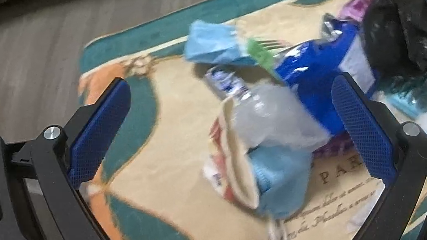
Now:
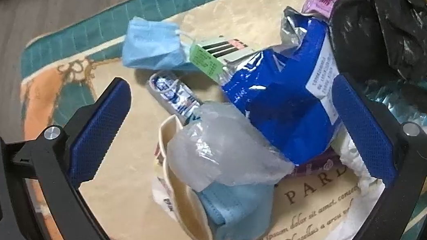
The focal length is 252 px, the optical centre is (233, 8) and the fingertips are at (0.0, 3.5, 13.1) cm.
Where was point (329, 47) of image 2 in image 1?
[360, 42]
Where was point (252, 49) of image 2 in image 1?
[297, 43]
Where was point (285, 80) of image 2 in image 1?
[324, 62]
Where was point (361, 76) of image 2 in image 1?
[387, 71]
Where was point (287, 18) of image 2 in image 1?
[326, 23]
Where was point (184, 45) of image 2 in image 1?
[240, 43]
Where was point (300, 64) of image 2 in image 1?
[336, 50]
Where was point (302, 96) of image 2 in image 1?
[336, 73]
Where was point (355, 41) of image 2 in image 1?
[381, 40]
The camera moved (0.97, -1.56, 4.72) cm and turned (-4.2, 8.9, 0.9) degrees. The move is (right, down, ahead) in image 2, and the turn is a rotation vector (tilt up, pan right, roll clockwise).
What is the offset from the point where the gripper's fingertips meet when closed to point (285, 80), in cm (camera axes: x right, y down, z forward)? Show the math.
Match in image 1: (324, 62)
Lens distortion: small
With the camera's turn undone = (324, 62) rotated by (4.2, -8.9, -0.9) degrees = (282, 40)
Disparity in y = 40 − 80 = -40 px
Pixels from centre = 40 − 8 = 32 px
Depth = (focal length × move down − pixels from centre × move ahead) / disparity = (252 × (-1.56) − 32 × 4.72) / (-40) = (-393.12 − 151.04) / (-40) = -544.16 / (-40) = 13.6 cm
Right of the camera ≈ 3.0 cm
Down from the camera ≈ 4.1 cm
Offset = (right, down, depth) − fingertips = (3.0, 4.1, 13.6) − (0.0, 3.5, 13.1) = (3.0, 0.6, 0.5) cm
Between the fingers? maybe
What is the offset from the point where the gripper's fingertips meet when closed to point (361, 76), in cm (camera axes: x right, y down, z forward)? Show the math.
Match in image 1: (387, 71)
Lens distortion: noticeable, but triangulation still works here
With the camera's turn undone = (387, 71) rotated by (4.2, -8.9, -0.9) degrees = (337, 46)
Disparity in y = 46 − 76 = -30 px
Pixels from centre = 46 − 8 = 38 px
Depth = (focal length × move down − pixels from centre × move ahead) / disparity = (252 × (-1.56) − 38 × 4.72) / (-30) = (-393.12 − 179.36) / (-30) = -572.48 / (-30) = 19.1 cm
Right of the camera ≈ 11.1 cm
Down from the camera ≈ 5.9 cm
Offset = (right, down, depth) − fingertips = (11.1, 5.9, 19.1) − (0.0, 3.5, 13.1) = (11.1, 2.4, 6.0) cm
Between the fingers? no
